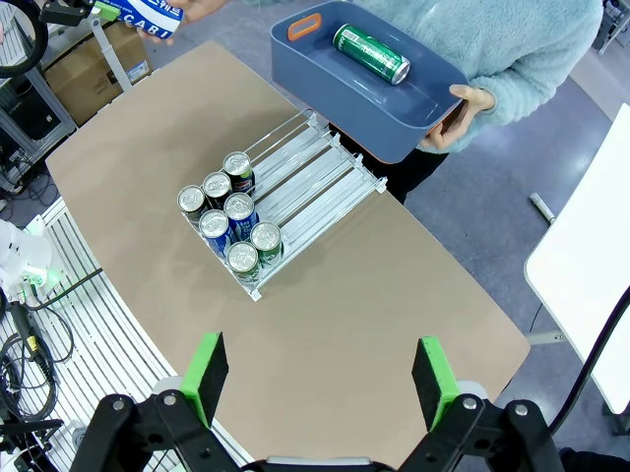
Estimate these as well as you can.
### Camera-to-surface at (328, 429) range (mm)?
630 millimetres

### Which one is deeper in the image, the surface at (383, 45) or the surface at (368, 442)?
The surface at (368, 442)

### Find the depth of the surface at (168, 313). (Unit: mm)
675 millimetres

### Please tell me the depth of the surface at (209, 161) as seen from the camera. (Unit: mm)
775 millimetres

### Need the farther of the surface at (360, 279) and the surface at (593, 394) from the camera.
The surface at (593, 394)

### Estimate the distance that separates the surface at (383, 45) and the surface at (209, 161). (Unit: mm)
457 millimetres

